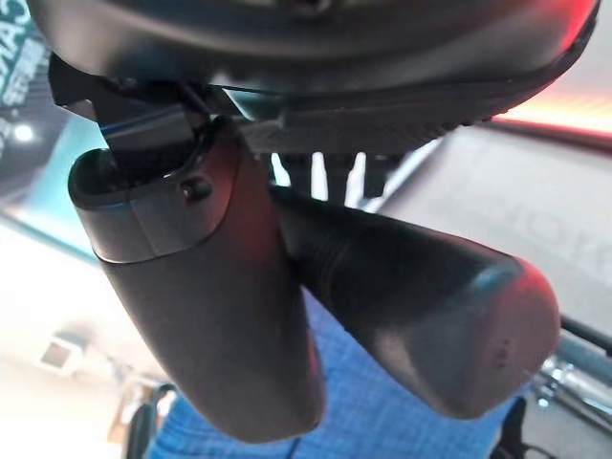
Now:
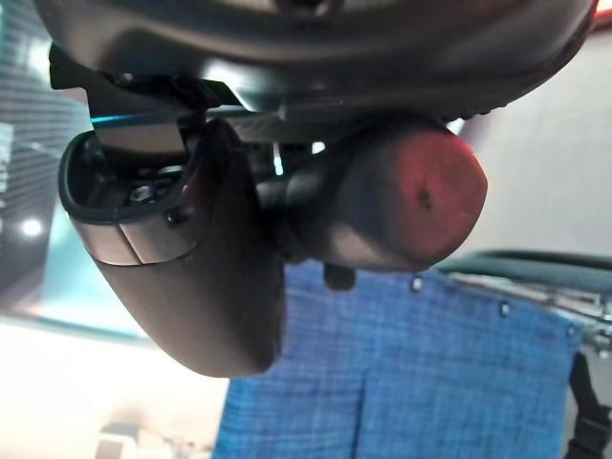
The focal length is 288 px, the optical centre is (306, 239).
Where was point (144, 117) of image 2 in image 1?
on the gripper
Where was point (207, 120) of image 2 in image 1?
on the gripper
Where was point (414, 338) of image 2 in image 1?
hidden
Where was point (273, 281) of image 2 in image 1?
on the gripper
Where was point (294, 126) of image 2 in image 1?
on the gripper
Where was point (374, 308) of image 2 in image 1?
hidden
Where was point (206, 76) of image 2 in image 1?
on the gripper
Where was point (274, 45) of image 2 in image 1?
on the gripper
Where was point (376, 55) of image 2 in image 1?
on the gripper
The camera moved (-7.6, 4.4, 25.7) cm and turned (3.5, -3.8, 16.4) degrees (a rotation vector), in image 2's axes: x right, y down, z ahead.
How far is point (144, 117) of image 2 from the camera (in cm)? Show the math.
Match in image 1: it moves with the camera, so can't triangulate
Depth by eye ≈ 5.2 cm
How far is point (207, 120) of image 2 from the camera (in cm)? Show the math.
Match in image 1: it moves with the camera, so can't triangulate
Depth by eye ≈ 6.0 cm
